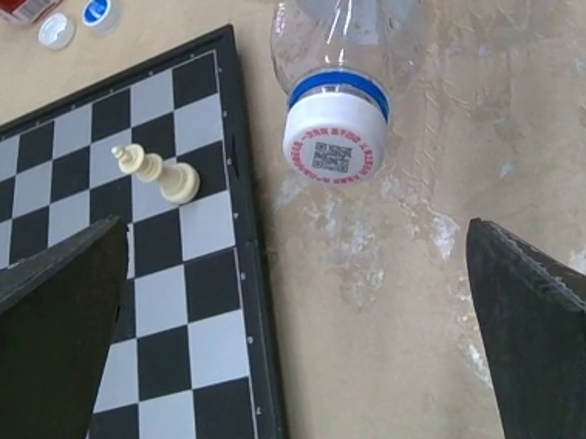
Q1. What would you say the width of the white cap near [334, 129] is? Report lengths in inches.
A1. 1.1 inches

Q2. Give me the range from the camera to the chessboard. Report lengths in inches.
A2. 12.4 inches

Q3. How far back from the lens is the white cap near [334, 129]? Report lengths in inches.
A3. 6.5 inches

